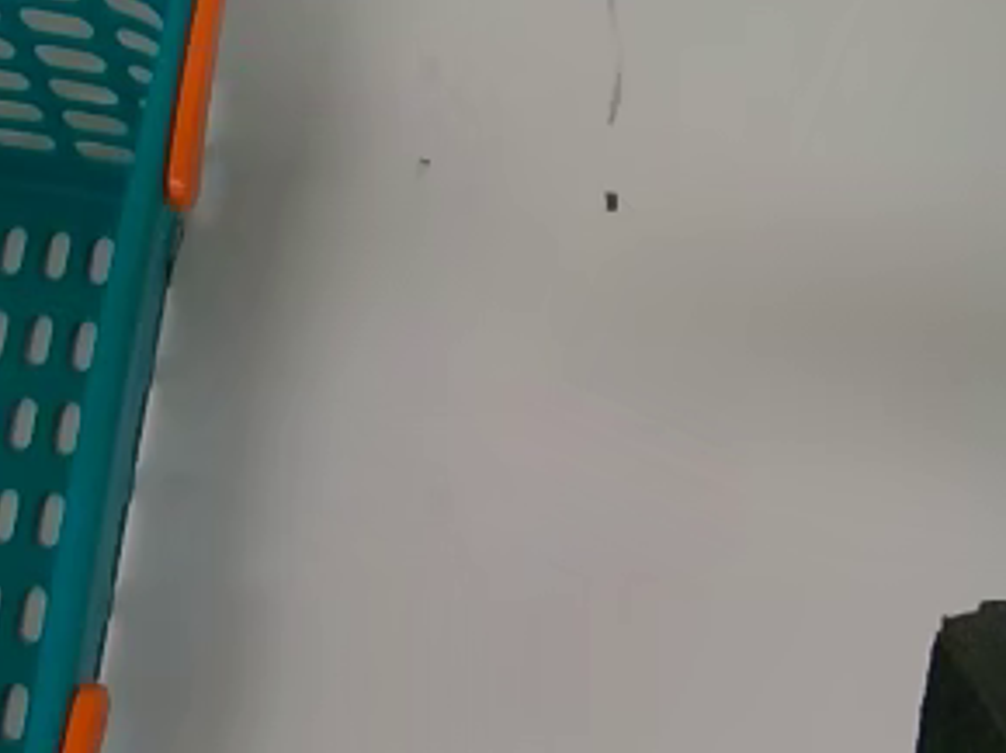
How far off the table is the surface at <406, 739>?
Its height is 0.0cm.
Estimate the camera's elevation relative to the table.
The camera is at 37.8cm.
